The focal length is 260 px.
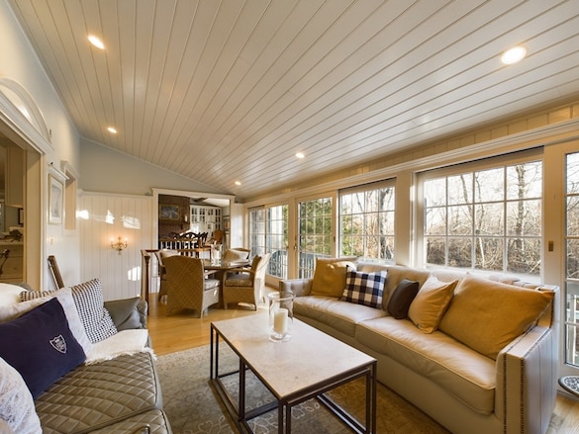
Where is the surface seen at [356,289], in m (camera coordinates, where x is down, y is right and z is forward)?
(0.76, 0.72, 2.70)

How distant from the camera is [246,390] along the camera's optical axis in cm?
199

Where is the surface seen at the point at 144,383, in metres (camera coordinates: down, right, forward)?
(0.84, -0.73, 1.34)

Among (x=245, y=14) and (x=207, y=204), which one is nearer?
(x=245, y=14)

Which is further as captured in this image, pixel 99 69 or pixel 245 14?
pixel 99 69

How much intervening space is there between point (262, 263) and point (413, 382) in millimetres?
2728

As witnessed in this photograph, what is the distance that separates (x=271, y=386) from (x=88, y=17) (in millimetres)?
2595

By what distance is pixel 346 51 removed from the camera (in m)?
1.60

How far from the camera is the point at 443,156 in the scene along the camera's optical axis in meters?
2.51

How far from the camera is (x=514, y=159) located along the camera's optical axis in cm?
213

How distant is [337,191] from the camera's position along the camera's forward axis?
155 inches

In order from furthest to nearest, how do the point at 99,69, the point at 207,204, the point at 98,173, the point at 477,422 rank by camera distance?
the point at 207,204 → the point at 98,173 → the point at 99,69 → the point at 477,422

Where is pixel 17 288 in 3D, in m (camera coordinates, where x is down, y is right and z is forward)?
(0.42, -1.61, 1.61)

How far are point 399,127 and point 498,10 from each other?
4.00 ft

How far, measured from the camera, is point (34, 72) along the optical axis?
7.97ft

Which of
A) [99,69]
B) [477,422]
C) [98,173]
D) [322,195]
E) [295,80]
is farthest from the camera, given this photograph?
[98,173]

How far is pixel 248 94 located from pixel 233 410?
7.87 ft

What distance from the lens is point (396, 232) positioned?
2.99 metres

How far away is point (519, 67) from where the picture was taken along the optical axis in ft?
4.99

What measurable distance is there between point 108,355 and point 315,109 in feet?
7.63

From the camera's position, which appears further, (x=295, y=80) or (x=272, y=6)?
(x=295, y=80)

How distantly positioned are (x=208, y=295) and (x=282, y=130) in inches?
99.1

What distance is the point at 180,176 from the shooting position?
19.2ft
